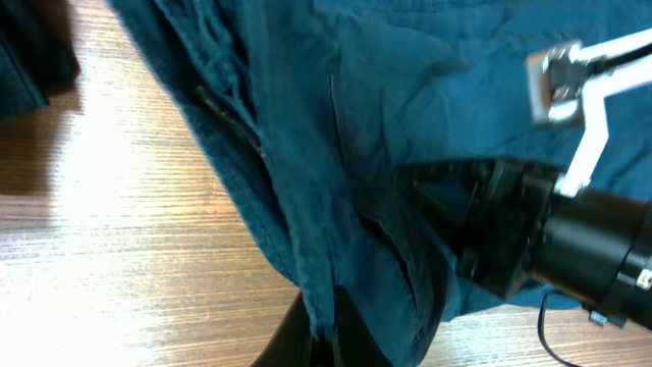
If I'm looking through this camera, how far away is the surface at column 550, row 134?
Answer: That's 27.7 centimetres.
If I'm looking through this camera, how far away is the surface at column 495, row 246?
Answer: That's 16.7 centimetres.
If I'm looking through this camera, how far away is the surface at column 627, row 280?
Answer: That's 14.3 centimetres.
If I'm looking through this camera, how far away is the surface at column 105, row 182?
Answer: That's 20.2 centimetres.
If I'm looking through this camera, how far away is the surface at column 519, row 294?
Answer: That's 29.2 centimetres.
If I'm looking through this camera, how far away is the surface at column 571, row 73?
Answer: That's 15.9 centimetres.
